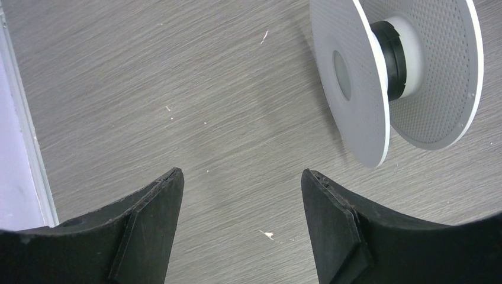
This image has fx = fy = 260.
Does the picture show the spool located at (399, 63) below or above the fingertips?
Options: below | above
above
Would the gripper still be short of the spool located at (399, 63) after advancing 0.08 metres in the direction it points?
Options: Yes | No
Yes
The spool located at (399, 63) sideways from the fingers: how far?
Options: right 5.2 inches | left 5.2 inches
right 5.2 inches
